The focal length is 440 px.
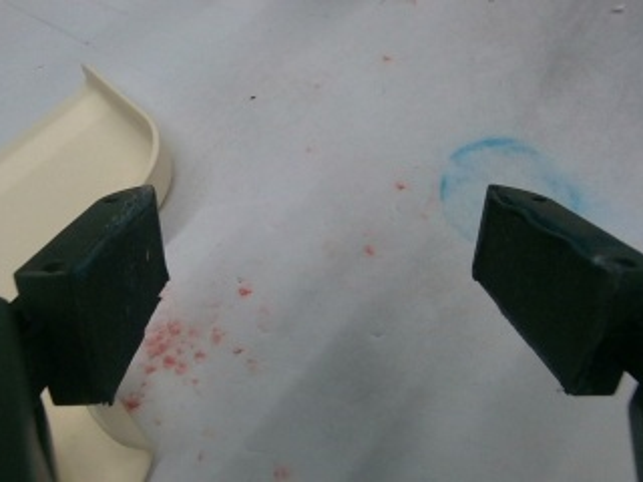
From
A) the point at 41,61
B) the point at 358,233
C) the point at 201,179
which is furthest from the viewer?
the point at 41,61

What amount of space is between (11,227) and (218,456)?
0.442 ft

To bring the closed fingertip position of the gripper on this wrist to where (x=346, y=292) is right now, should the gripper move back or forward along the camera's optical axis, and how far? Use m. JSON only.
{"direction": "forward", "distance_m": 0.040}

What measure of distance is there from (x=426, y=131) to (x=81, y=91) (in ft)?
0.564

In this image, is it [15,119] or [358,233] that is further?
[15,119]

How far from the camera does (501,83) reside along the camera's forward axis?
185 millimetres

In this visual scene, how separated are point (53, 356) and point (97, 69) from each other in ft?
0.693

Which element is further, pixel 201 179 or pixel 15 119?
pixel 15 119

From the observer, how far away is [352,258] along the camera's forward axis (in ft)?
0.506

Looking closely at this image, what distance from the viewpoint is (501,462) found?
0.118 meters

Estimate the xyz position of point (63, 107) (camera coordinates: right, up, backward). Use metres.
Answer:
(-0.131, 0.068, -0.213)

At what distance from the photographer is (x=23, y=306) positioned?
2.71 inches

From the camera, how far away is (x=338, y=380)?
0.440ft

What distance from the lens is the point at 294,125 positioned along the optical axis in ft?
0.620

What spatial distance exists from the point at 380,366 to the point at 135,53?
0.690 feet

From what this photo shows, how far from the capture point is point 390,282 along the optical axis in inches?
5.82

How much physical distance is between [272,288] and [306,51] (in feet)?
0.410

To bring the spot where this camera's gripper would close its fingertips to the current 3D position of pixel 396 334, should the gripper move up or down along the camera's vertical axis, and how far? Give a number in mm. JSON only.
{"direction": "down", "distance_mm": 34}

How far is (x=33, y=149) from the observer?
20.2 cm

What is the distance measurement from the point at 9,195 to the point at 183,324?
11.4 centimetres

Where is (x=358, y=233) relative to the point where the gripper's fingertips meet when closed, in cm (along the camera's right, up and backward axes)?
(1.4, -0.2, -5.1)

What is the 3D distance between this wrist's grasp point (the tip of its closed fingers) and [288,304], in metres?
0.050

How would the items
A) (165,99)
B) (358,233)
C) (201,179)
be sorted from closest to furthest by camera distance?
(358,233)
(201,179)
(165,99)

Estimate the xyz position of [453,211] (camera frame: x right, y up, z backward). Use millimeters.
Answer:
(47, 10, -158)

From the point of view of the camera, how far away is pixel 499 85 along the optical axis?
0.184 metres

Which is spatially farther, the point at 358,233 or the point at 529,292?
the point at 358,233

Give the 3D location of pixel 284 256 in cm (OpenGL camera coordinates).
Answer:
(-1.4, -0.5, -15.8)
